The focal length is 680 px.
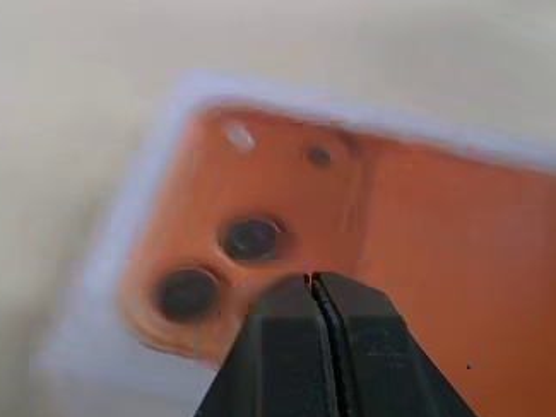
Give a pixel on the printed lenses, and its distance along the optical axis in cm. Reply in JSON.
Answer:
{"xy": [187, 294], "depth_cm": 12.2}

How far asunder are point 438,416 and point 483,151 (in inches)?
3.85

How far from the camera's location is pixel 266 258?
0.130 meters

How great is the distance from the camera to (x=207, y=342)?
11.7cm

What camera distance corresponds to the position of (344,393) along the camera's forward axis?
0.217 feet

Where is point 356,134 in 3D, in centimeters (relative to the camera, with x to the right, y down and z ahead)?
(1.8, -1.7, 15.7)

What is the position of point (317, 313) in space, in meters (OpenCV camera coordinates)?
(0.004, 0.012, 0.077)

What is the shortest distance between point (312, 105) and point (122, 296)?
7.1 centimetres

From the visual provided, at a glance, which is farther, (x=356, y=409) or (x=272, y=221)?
(x=272, y=221)

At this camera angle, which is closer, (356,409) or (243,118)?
(356,409)

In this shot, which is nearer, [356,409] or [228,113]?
[356,409]

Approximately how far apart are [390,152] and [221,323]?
0.188 feet

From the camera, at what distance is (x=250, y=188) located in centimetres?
14.5

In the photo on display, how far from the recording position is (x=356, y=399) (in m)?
0.065

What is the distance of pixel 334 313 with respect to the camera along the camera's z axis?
0.253ft

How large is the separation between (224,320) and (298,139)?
5.4 centimetres

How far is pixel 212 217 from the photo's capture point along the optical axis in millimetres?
137

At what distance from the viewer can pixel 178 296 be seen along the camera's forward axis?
4.79 inches
